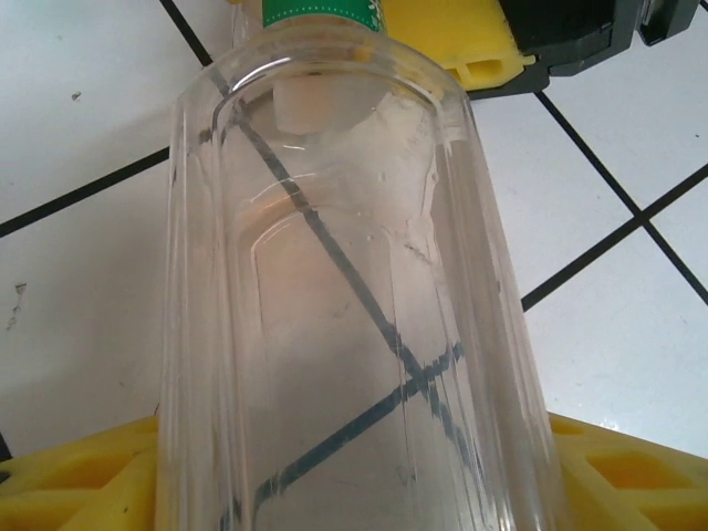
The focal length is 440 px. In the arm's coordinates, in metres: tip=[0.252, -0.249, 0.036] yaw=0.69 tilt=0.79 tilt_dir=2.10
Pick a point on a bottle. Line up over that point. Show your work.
Bottle: pixel (350, 384)
Going straight down, the gripper lands at: (341, 423)
Gap right in the image ≈ 0.002 m
Gap up in the image ≈ 0.010 m
Image right, in the arm's axes = (cos(yaw), sin(yaw)) = (cos(0.69), sin(0.69)) = (0.771, 0.637)
Image up, in the arm's axes = (-sin(yaw), cos(yaw)) = (-0.637, 0.771)
Move = gap right * image right + gap up * image up = 0.002 * (0.771, 0.637) + 0.010 * (-0.637, 0.771) = (-0.005, 0.009) m
New position = tip + move = (0.252, -0.249) + (-0.005, 0.009) = (0.247, -0.240) m
Length of the move = sqrt((-0.005)^2 + 0.009^2) = 0.010 m
Already lined up (within 0.02 m)? 0.010 < 0.02, so yes
